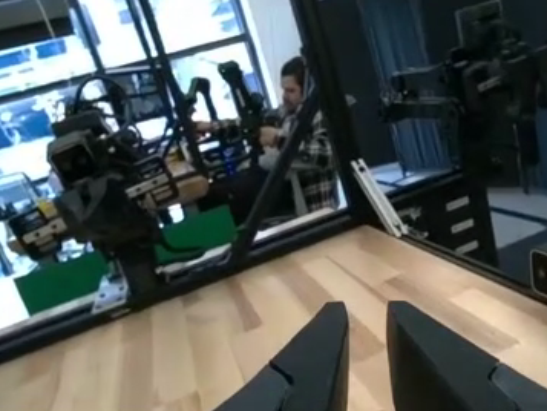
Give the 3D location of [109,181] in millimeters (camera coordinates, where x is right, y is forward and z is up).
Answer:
(-183, 582, 26)

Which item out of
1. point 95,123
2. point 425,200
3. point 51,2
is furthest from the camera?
point 51,2

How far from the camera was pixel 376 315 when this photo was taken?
51.3cm

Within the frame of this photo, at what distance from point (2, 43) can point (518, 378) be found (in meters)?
4.328

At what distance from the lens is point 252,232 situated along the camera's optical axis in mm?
783

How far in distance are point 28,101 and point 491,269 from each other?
12.928 feet

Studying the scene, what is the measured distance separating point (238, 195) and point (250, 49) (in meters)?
2.401

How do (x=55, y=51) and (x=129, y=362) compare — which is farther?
(x=55, y=51)

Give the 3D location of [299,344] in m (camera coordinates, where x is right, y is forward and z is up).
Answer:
(0.004, 0.081, -0.023)

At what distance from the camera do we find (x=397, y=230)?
2.399 feet

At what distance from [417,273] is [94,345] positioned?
43.6cm

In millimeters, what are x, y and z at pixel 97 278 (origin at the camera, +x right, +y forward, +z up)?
(-643, 1881, -272)

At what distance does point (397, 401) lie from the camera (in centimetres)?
9.1

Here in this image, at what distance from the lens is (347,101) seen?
79.2 cm

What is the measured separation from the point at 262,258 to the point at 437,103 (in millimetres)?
357

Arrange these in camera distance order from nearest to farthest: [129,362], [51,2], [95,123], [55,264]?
[129,362] < [95,123] < [55,264] < [51,2]

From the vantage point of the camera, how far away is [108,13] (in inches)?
148.72

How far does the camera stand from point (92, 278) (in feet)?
6.171

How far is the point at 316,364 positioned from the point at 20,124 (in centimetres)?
422.4

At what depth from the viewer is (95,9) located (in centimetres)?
376.7

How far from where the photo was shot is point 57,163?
1.957ft

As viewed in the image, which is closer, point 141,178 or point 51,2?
point 141,178

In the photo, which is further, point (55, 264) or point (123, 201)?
point (55, 264)
